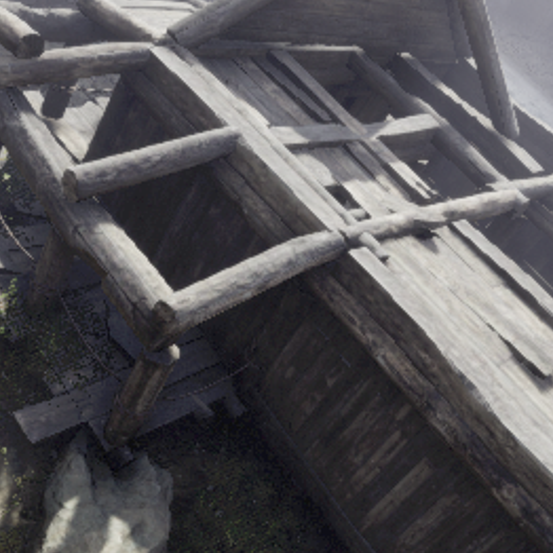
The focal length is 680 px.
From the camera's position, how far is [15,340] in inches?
375

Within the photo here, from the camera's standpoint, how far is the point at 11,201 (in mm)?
11195

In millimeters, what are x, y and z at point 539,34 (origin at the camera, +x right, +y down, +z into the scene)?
(14432, -13087, 37223)

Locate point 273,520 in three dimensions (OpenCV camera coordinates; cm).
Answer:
(-3, 338, 911)

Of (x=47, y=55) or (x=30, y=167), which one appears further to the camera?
(x=47, y=55)

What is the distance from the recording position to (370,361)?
844 centimetres

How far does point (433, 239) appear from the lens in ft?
31.8

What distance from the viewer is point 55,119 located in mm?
13606

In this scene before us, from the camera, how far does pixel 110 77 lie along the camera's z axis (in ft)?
62.1

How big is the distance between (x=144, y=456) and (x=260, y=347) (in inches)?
85.6

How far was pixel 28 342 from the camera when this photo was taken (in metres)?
9.74

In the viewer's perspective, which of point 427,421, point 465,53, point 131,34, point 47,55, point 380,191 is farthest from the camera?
point 465,53

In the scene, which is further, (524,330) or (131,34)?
(131,34)

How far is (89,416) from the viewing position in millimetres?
8970

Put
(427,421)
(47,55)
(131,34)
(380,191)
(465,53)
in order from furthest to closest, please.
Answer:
(465,53) → (131,34) → (380,191) → (47,55) → (427,421)

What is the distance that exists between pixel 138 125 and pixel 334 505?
6.58 metres

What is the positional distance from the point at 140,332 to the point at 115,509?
2208 millimetres

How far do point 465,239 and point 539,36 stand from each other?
105 ft

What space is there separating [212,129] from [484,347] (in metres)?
4.81

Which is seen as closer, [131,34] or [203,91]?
[203,91]

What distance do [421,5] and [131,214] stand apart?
24.6 feet

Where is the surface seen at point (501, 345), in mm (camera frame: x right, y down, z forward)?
(2848, 885, 8363)

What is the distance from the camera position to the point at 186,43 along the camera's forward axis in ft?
35.3
